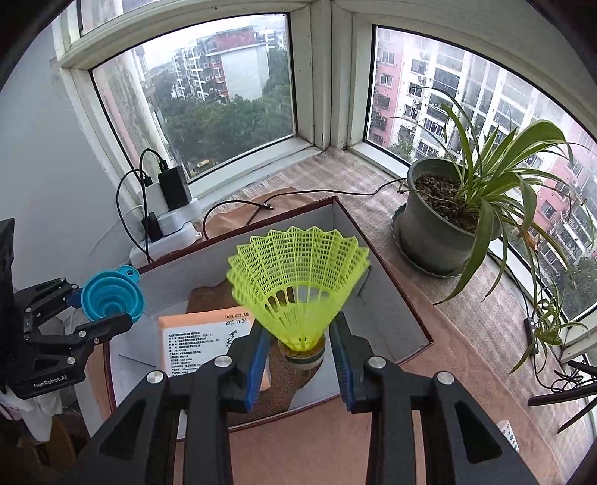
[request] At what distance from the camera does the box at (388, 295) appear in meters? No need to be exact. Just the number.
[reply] 0.21
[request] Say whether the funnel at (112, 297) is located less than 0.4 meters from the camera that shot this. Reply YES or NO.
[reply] YES
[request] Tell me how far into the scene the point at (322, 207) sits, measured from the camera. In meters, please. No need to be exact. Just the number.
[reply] 0.26
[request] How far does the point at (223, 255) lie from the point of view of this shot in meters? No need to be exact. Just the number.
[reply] 0.26
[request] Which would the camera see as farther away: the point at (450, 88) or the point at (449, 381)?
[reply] point at (450, 88)
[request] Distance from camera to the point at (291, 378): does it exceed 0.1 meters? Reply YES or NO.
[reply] YES
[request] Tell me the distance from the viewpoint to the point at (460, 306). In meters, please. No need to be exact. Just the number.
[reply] 0.28
